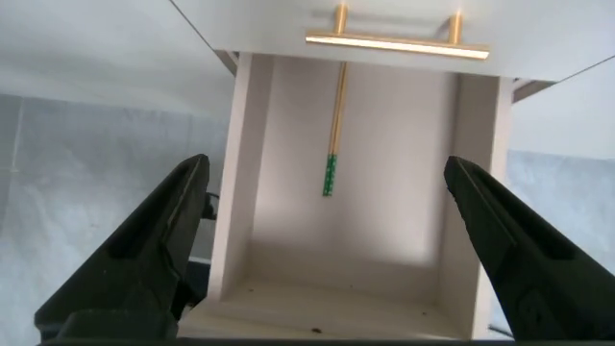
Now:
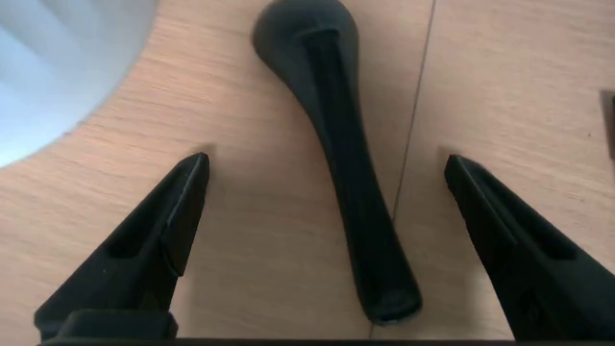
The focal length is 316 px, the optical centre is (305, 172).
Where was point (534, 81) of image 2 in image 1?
out of view
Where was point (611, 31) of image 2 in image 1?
out of view
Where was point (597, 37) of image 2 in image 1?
out of view
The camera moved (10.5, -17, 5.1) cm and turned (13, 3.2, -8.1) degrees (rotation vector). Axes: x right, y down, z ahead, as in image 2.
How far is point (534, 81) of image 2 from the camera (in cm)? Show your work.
Match in image 1: out of view, so can't triangulate
Depth by eye ≈ 14.6 cm
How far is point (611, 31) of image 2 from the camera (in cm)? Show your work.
Match in image 1: out of view, so can't triangulate
Depth by eye ≈ 15.3 cm
